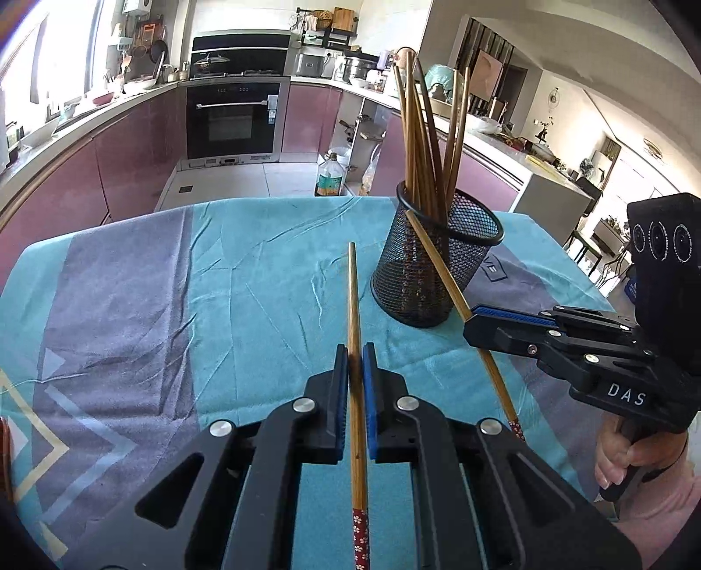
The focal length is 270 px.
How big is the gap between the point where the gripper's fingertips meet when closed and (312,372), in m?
0.053

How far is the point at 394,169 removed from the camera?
3.945ft

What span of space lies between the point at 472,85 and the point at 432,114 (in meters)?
3.582

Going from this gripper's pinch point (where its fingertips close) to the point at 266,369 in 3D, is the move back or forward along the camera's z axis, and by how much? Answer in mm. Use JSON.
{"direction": "forward", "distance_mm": 33}

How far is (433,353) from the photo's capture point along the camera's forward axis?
0.202 m

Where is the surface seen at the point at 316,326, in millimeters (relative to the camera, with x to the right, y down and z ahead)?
(-27, 33, 197)

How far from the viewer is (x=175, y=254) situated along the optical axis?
209 mm

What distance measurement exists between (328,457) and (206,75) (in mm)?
2405

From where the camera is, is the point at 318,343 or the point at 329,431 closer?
the point at 329,431

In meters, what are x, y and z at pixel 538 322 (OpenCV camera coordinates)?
(0.101, 0.022, 0.121)

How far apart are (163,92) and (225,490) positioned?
1.962m

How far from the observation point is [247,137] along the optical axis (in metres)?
1.843

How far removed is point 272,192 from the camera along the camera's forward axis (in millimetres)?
1735

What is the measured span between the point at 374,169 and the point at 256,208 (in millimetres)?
1394

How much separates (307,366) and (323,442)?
4.26 inches

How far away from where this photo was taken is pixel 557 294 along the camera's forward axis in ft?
1.001

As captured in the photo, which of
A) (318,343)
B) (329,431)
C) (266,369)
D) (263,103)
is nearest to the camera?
(329,431)

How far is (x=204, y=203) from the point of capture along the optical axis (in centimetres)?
25.7

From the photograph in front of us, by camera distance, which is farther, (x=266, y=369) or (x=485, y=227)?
(x=485, y=227)

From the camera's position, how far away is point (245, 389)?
0.491 ft

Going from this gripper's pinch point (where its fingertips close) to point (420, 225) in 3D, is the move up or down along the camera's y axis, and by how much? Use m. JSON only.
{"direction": "up", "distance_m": 0.071}

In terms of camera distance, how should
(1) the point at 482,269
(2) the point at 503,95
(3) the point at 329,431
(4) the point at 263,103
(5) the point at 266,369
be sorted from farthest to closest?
(2) the point at 503,95, (4) the point at 263,103, (1) the point at 482,269, (5) the point at 266,369, (3) the point at 329,431

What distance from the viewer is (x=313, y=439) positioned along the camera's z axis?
6.8 centimetres

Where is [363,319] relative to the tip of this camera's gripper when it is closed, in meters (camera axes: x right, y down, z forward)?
(0.009, -0.006, 0.080)

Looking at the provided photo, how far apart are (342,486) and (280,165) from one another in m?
2.343

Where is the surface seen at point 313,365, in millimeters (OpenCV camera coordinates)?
(-26, 56, 174)

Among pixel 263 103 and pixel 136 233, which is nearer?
pixel 136 233
